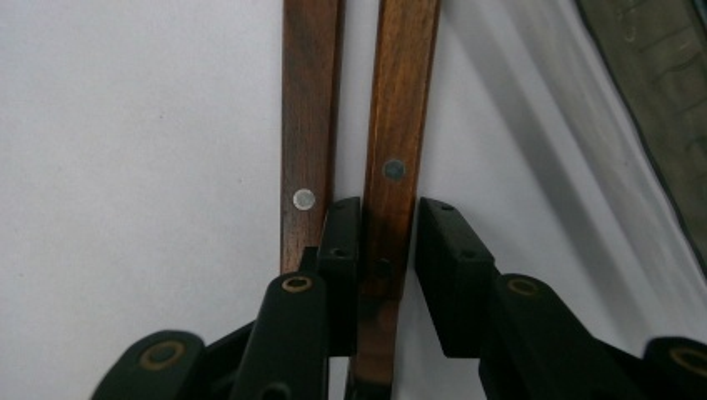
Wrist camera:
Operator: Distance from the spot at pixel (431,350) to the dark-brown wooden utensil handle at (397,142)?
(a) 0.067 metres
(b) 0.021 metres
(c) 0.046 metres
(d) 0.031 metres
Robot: a
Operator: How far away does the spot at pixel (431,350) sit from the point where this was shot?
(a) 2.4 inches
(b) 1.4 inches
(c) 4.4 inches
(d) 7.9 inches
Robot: c
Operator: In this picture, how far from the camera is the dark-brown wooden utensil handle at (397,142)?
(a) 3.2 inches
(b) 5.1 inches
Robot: a
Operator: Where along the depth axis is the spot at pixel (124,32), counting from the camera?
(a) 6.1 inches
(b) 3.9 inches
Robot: b
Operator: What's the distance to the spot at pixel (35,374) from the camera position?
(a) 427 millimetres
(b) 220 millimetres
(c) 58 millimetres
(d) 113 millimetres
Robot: d
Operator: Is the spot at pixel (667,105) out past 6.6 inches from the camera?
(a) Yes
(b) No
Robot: b
